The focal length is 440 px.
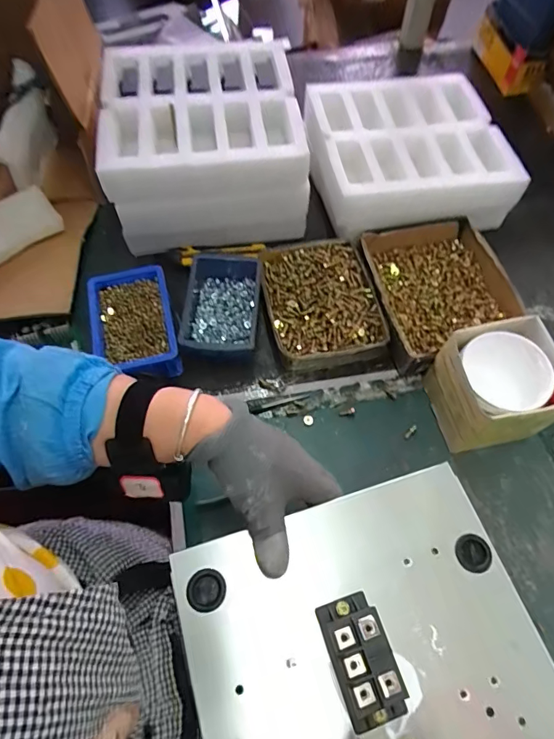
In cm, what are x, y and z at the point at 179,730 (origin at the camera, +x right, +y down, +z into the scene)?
(-7.0, 26.0, 31.6)

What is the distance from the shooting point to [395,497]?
15.00 inches

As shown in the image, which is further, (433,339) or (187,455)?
(433,339)

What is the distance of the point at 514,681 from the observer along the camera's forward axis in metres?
0.32

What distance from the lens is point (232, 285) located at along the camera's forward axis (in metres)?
0.62

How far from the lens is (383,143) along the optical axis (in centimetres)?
63.5

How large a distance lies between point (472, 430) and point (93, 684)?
0.39 meters

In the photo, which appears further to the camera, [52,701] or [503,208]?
[503,208]

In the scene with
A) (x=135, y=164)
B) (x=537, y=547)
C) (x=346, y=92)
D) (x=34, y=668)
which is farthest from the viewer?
(x=346, y=92)

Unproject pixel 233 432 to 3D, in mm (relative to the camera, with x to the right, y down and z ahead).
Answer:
(-33, 47, 332)

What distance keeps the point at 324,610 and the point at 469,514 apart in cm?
14.9

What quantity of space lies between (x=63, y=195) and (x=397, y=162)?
0.51m

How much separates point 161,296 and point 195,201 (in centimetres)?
13.0

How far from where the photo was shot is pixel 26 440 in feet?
1.02

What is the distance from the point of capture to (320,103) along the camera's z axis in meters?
0.71

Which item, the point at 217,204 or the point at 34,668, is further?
the point at 217,204

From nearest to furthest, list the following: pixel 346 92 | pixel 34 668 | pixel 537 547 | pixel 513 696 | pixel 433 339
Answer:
1. pixel 34 668
2. pixel 513 696
3. pixel 537 547
4. pixel 433 339
5. pixel 346 92

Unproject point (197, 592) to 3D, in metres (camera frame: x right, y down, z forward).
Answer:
(-0.061, 0.172, 0.340)

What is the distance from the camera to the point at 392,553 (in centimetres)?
36.0

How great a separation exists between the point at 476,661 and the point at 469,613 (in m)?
0.03

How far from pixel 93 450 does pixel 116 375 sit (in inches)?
2.35

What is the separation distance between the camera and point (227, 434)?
0.33 meters

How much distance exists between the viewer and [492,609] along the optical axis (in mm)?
345
